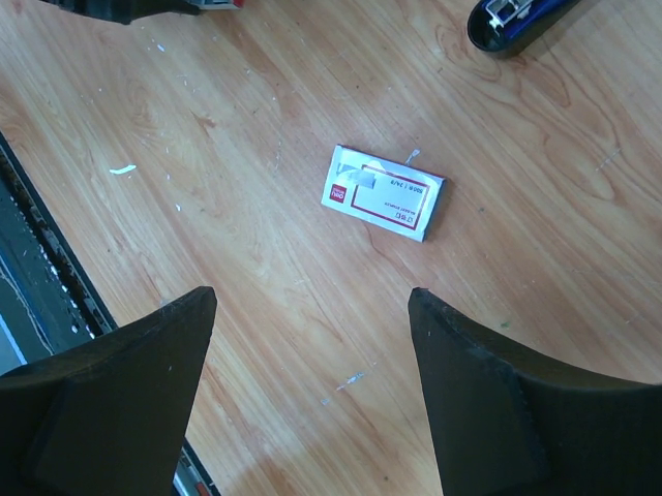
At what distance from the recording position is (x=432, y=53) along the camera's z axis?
8.96 inches

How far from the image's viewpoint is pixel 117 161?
351 millimetres

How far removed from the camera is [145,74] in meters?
0.325

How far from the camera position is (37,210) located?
421mm

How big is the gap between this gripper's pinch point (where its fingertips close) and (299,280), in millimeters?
135

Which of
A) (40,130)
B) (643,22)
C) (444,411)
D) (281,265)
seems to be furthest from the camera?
(40,130)

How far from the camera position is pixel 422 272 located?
0.803ft

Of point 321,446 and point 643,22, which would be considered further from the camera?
point 321,446

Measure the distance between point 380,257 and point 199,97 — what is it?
0.184 m

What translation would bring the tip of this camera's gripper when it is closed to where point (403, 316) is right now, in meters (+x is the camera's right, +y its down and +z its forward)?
(0.054, 0.025, 0.104)

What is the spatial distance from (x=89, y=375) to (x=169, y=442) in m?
0.047

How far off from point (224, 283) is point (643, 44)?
0.288m

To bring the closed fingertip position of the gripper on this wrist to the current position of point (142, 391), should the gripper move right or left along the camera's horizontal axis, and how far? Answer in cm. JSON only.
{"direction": "left", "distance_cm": 3.7}

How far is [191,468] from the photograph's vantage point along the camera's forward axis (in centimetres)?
35.8

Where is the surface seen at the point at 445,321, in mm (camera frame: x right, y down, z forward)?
(32, 21, 109)

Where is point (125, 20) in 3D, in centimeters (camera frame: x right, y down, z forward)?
(-10.1, -11.3, 19.9)

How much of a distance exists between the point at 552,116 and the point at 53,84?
0.422 meters

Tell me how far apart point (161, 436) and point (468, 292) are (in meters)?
0.182

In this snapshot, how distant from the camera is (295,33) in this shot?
263 millimetres

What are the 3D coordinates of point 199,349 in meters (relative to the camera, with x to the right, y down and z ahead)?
(-0.043, 0.035, 0.133)

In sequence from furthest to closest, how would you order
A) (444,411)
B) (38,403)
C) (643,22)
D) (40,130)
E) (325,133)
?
(40,130)
(325,133)
(643,22)
(444,411)
(38,403)

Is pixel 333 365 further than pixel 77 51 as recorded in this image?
No

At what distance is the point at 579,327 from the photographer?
212 mm

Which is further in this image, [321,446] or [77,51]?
[77,51]

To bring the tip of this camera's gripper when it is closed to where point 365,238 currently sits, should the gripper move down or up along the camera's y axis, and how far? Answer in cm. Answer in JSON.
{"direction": "up", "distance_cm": 2.4}

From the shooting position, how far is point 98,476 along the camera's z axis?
77 mm

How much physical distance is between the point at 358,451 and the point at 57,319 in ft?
1.117
